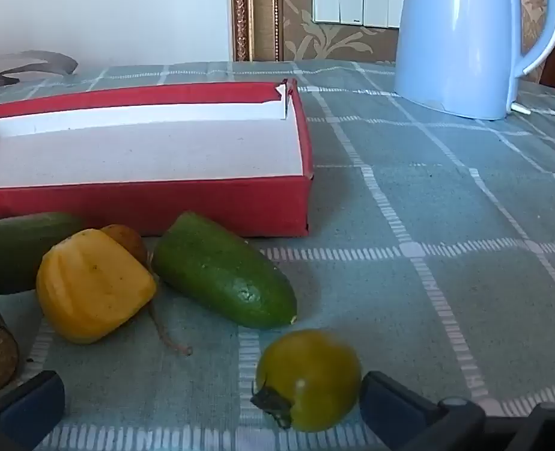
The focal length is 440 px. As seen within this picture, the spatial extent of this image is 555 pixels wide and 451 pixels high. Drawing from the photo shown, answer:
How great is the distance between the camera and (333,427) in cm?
14.3

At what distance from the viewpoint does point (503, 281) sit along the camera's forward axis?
0.218 metres

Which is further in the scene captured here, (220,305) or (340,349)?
(220,305)

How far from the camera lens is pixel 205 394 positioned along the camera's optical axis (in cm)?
15.3

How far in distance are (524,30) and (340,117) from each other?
64.9 cm

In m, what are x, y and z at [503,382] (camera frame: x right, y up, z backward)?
(0.097, -0.062, -0.162)

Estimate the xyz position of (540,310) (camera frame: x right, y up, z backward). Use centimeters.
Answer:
(13.8, -4.0, -20.0)

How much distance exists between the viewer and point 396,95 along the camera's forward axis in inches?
20.24

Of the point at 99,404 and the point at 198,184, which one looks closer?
the point at 99,404

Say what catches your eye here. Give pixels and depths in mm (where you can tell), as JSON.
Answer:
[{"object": "empty red tray", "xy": [81, 212]}, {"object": "blue kettle", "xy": [465, 14], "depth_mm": 427}, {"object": "yellow starfruit", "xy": [93, 284], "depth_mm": 161}]

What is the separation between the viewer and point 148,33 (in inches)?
29.38

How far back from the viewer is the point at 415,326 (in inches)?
7.45

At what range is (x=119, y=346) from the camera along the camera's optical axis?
170 mm

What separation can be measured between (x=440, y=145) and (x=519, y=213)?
0.117m

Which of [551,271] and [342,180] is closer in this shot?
[551,271]

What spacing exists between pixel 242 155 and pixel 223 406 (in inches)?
8.22

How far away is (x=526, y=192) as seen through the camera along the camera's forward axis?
1.026ft

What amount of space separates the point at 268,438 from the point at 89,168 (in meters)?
0.243
